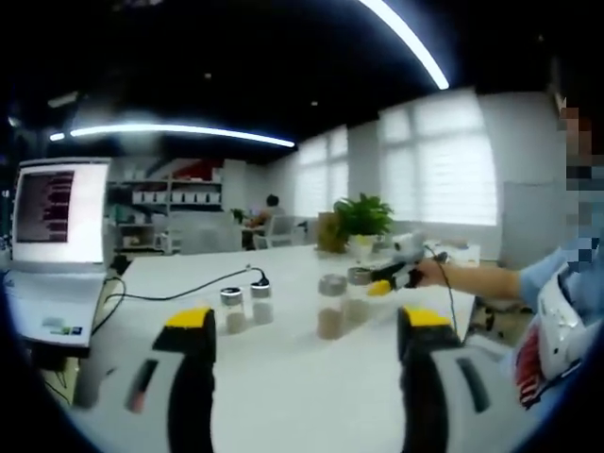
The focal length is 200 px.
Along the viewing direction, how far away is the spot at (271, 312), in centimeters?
about 39.9 cm
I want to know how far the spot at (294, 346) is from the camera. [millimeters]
about 313 mm
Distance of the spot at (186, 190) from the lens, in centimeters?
about 426.4 cm
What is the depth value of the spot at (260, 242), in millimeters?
about 2889 mm
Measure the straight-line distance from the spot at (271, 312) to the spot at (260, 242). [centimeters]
about 256.7 cm
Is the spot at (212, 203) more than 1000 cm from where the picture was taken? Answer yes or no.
no
